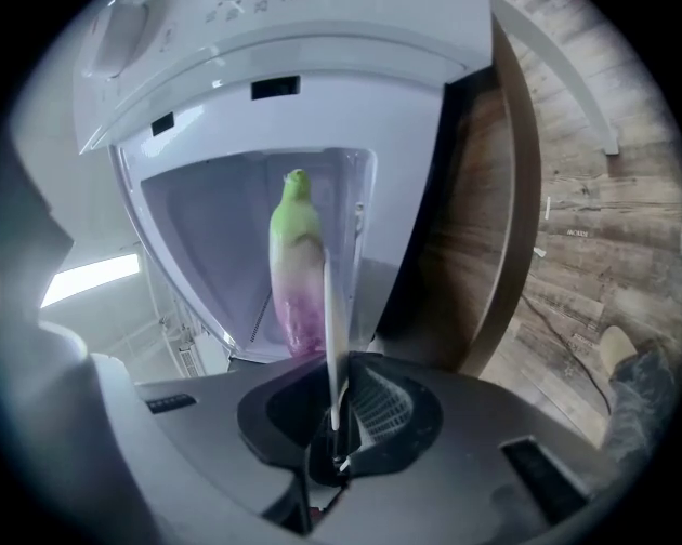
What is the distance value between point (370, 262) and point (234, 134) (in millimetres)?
115

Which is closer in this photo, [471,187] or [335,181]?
[471,187]

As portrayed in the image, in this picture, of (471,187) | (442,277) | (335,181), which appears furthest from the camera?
(335,181)

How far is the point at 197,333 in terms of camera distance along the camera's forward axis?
194.1 cm

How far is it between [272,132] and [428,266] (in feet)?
0.420

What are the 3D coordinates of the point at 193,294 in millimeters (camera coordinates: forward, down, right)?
(146, 26, -166)

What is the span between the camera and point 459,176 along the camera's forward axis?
0.234ft

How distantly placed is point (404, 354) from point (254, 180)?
14.14 inches

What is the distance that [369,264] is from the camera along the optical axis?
116mm

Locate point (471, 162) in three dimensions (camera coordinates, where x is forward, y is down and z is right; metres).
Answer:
(0.061, -0.057, 0.068)

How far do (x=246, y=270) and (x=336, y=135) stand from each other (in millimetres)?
271

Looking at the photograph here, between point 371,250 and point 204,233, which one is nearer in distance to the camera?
point 371,250

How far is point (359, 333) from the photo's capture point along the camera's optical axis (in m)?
0.181

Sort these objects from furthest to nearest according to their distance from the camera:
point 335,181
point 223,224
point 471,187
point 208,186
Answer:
1. point 335,181
2. point 223,224
3. point 208,186
4. point 471,187

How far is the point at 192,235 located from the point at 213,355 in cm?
325.8

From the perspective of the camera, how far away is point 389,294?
0.136 metres

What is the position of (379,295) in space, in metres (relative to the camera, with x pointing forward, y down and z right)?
(0.137, 0.020, 0.033)

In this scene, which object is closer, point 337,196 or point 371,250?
point 371,250

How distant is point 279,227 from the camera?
0.326 feet

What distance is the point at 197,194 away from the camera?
0.430 ft

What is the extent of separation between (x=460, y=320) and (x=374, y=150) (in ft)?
0.328

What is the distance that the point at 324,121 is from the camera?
0.060 meters

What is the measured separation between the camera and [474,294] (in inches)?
2.62
